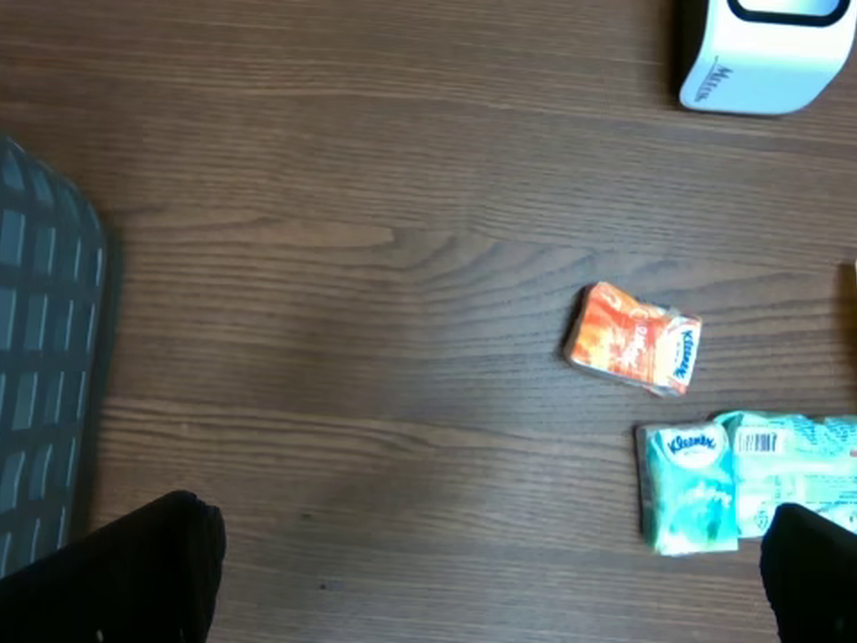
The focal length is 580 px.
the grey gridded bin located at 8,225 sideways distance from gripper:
200 millimetres to the left
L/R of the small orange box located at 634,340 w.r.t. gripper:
Right
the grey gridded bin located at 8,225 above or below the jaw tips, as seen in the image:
Above
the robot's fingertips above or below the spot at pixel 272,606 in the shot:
Above
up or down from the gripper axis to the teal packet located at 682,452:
Down
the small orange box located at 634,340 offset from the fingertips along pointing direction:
237 millimetres
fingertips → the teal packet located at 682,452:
279 millimetres
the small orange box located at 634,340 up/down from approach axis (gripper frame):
90 millimetres down
